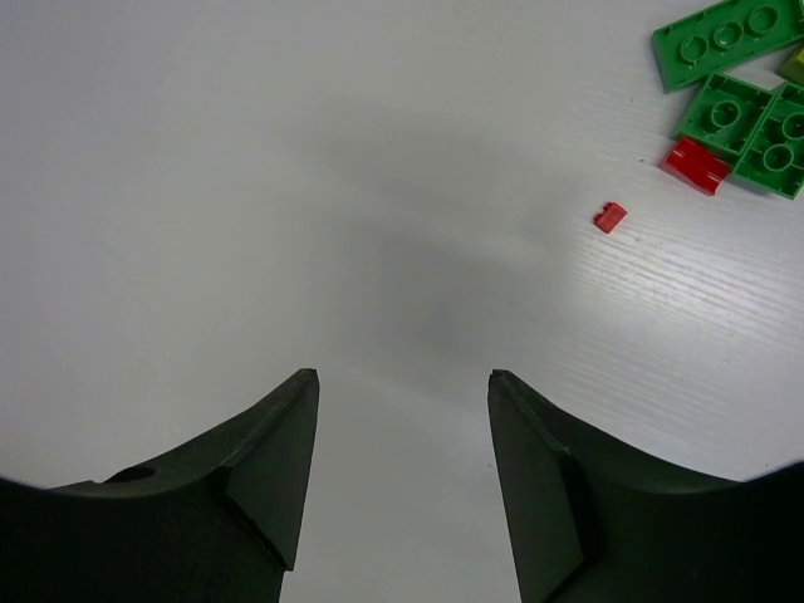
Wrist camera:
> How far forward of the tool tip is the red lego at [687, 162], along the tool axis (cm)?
14.5 cm
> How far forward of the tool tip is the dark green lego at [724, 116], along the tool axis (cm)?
15.4 cm
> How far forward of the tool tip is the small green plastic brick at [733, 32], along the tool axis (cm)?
18.4 cm
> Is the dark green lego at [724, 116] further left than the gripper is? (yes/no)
no
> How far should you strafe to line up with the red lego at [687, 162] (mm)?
151 mm right
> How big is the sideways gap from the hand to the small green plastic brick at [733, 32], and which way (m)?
0.167 m right
